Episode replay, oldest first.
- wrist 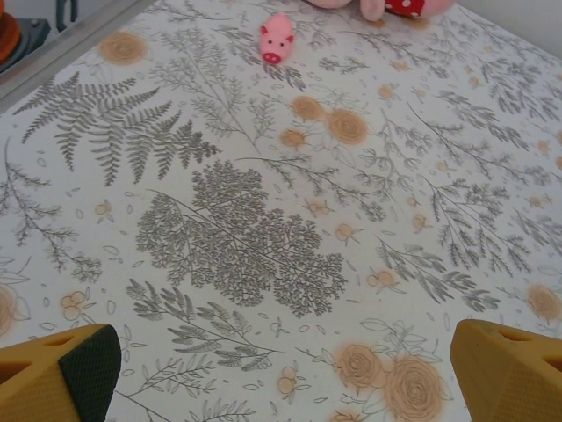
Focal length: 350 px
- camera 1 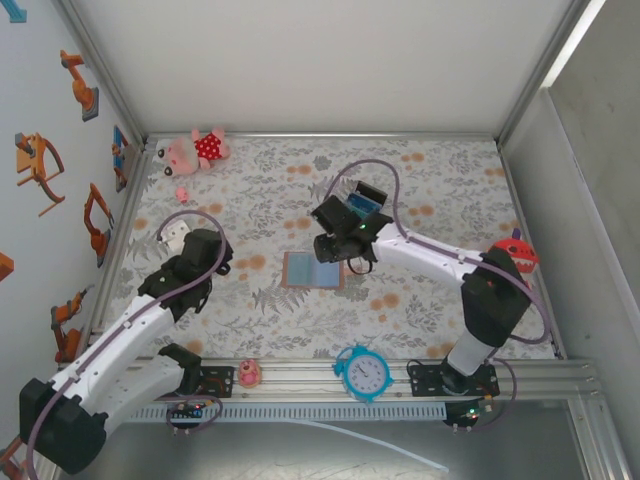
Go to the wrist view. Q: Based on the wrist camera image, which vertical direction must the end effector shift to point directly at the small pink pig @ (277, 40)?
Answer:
up
